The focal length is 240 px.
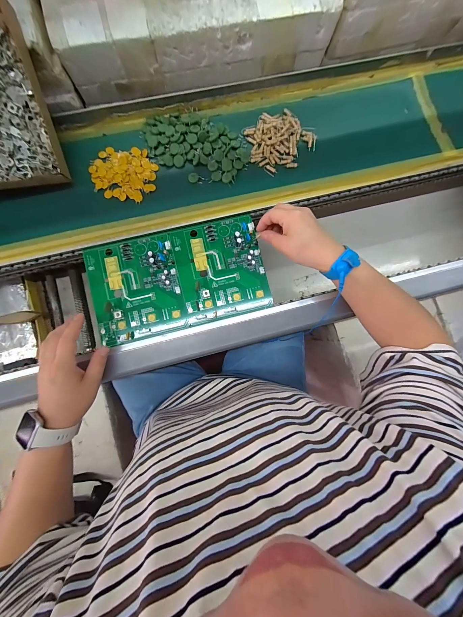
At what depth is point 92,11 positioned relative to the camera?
1.128 feet

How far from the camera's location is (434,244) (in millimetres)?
531

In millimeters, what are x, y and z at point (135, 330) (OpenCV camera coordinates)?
(-152, 35, 371)

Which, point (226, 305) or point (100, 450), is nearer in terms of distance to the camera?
point (226, 305)

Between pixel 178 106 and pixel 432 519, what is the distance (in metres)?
0.586

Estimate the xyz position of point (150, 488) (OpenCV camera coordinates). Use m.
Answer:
(-0.080, 0.176, 0.230)

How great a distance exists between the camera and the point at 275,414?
0.283 m

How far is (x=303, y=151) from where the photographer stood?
400 millimetres

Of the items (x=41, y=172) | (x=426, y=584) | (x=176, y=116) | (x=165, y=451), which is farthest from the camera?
(x=176, y=116)

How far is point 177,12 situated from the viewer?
1.157ft

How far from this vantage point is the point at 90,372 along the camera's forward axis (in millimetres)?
316

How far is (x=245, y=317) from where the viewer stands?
14.83 inches

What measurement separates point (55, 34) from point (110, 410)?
692mm

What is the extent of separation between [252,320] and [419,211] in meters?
0.496

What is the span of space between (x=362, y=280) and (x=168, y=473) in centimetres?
33.1

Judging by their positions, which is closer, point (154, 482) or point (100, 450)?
point (154, 482)

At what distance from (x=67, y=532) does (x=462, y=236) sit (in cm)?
86.0

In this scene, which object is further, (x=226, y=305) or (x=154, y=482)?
(x=226, y=305)

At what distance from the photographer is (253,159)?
392 mm

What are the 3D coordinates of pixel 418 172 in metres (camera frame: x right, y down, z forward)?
(0.325, -0.236, 0.408)

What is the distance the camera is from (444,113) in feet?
1.422

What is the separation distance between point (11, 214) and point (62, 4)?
314 millimetres

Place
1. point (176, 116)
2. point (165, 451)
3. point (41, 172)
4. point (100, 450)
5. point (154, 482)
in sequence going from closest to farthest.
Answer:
1. point (154, 482)
2. point (165, 451)
3. point (41, 172)
4. point (176, 116)
5. point (100, 450)
